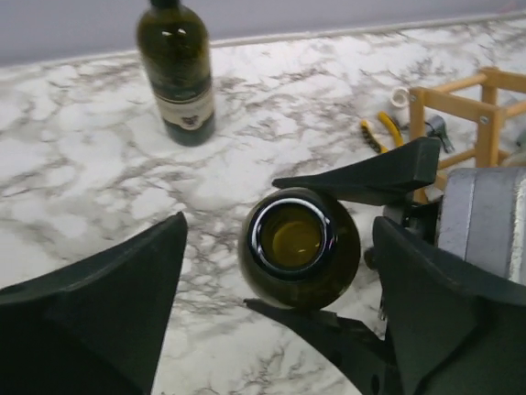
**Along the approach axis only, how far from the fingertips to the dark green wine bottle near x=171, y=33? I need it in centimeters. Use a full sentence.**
To be level with the dark green wine bottle near x=171, y=33, the gripper must still advance 25.1 centimeters.

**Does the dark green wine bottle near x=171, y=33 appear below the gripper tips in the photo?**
No.

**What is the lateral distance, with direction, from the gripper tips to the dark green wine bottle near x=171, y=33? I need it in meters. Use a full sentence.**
To line the gripper up with the dark green wine bottle near x=171, y=33, it needs to move 0.114 meters to the left.

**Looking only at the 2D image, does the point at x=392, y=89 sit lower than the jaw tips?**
No.

